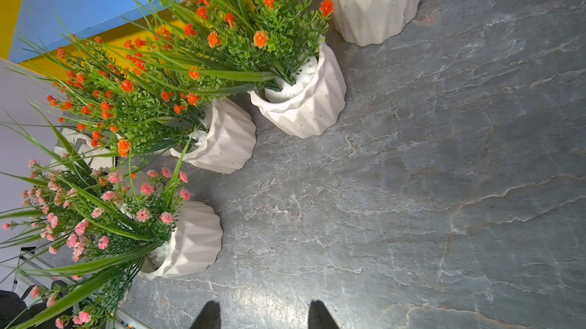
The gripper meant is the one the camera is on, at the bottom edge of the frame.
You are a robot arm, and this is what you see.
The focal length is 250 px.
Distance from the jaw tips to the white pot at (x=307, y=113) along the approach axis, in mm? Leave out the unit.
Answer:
176
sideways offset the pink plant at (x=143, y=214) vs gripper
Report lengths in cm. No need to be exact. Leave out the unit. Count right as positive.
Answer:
-10
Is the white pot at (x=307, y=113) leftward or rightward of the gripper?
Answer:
right
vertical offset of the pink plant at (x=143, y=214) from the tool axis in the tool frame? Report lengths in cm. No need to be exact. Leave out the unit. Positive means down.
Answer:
3
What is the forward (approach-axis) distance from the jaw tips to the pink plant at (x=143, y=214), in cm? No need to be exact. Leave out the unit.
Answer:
11
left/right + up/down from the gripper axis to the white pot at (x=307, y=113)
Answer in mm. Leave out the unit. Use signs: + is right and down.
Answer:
[43, -33]
